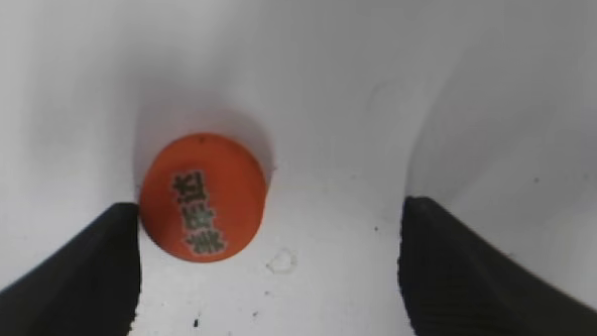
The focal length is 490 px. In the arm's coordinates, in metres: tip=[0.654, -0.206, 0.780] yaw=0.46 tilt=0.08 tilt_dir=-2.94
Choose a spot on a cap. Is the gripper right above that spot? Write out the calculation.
Cap: pixel (202, 197)
Where the gripper would land: (273, 228)
Offset right in the picture ≈ -0.015 m
Offset up in the picture ≈ 0.015 m
Picture right, in the arm's axes = (cos(yaw), sin(yaw)) = (cos(0.46), sin(0.46)) = (0.896, 0.444)
Picture up, in the arm's axes = (-sin(yaw), cos(yaw)) = (-0.444, 0.896)
Move = offset right * picture right + offset up * picture up = -0.015 * (0.896, 0.444) + 0.015 * (-0.444, 0.896) = (-0.020, 0.007) m
New position = tip + move = (0.654, -0.206) + (-0.020, 0.007) = (0.634, -0.199) m
Length of the move = sqrt((-0.020)^2 + 0.007^2) = 0.021 m
Lined up (within 0.02 m)? 0.021 >= 0.02, so no
